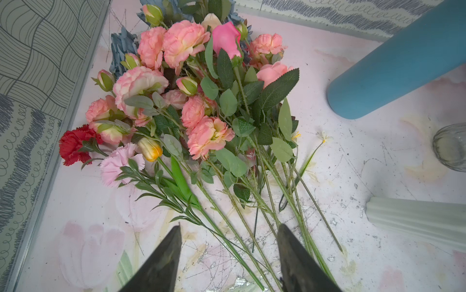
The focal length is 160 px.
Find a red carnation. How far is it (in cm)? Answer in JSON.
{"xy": [72, 147], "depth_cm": 25.7}
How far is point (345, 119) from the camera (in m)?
0.38
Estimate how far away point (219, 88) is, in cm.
24.3
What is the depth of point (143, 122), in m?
0.28
